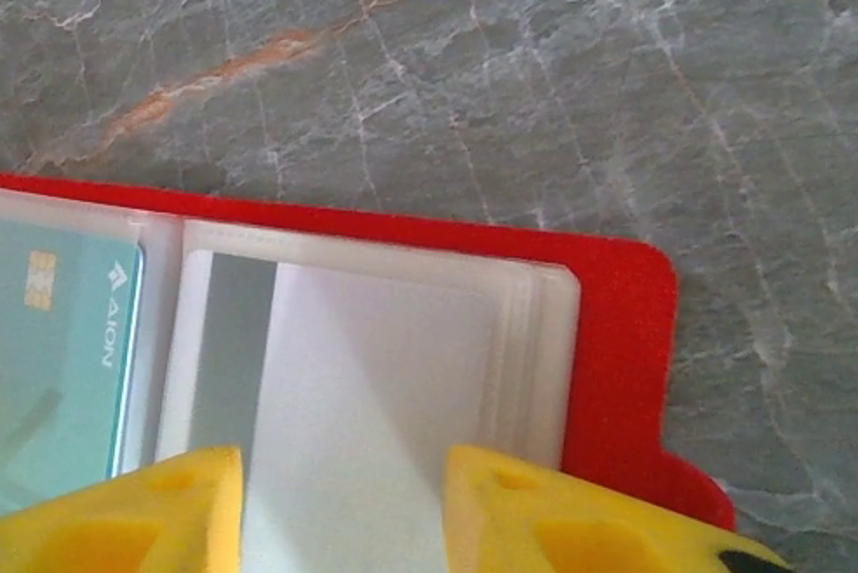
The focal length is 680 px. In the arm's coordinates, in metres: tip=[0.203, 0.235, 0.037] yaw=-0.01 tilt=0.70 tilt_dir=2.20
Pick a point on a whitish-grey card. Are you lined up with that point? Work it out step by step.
Whitish-grey card: pixel (371, 385)
Spot straight below the gripper: (371, 464)
Offset right in the image ≈ 0.000 m
Offset up in the image ≈ 0.011 m
Image right, in the arm's axes = (cos(yaw), sin(yaw)) = (cos(-0.01), sin(-0.01)) = (1.000, -0.010)
Image up, in the arm's axes = (-sin(yaw), cos(yaw)) = (0.010, 1.000)
Move = offset right × image right + offset up × image up = 0.000 × (1.000, -0.010) + 0.011 × (0.010, 1.000) = (0.000, 0.011) m
New position = tip + move = (0.203, 0.235) + (0.000, 0.011) = (0.203, 0.246) m
Distance to move = √(0.000² + 0.011²) = 0.011 m
Lined up (within 0.02 m)? 0.011 < 0.02, so yes
